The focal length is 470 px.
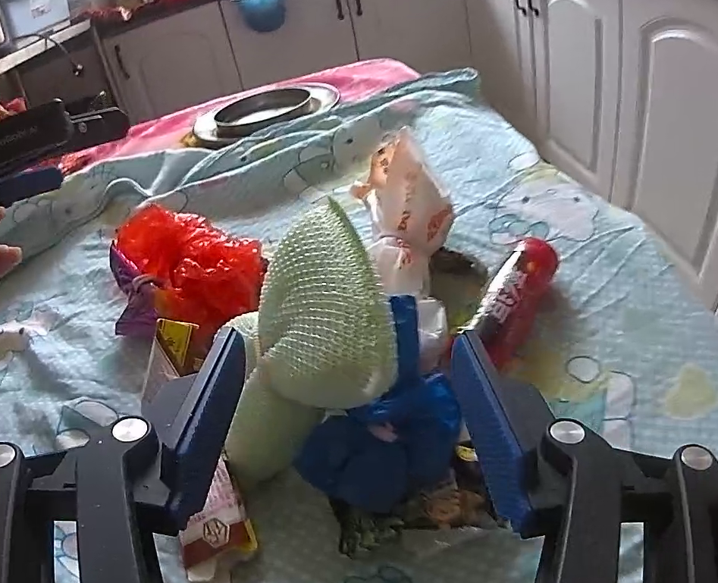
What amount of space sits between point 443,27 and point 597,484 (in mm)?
1654

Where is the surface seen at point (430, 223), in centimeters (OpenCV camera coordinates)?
(4.3, -4.1, 27.7)

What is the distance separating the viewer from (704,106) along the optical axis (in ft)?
1.91

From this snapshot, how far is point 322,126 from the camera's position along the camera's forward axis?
0.49 m

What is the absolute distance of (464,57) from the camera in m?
1.49

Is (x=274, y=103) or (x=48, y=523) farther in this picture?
(x=274, y=103)

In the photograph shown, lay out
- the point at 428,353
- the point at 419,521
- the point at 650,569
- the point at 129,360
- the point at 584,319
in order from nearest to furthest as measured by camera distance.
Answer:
the point at 650,569
the point at 419,521
the point at 428,353
the point at 584,319
the point at 129,360

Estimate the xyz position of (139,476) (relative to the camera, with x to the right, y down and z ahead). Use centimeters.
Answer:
(-3.9, 3.5, 7.4)

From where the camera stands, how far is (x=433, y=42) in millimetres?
1438

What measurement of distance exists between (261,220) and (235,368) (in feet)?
0.94

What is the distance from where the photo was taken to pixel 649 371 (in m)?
0.21

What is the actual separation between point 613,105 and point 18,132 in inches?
41.12

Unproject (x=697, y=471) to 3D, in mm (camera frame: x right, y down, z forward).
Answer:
(63, 37, 66)

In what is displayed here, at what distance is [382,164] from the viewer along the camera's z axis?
11.28 inches

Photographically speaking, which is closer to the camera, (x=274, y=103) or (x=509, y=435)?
(x=509, y=435)

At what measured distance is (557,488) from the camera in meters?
0.07

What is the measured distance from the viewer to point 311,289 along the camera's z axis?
0.17 metres

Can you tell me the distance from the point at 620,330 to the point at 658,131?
0.73 metres

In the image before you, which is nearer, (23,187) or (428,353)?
(428,353)

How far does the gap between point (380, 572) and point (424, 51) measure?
1.61m

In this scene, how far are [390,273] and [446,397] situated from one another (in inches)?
3.13

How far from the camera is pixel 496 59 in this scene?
1326 millimetres

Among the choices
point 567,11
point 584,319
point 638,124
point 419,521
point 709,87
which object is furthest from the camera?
point 567,11
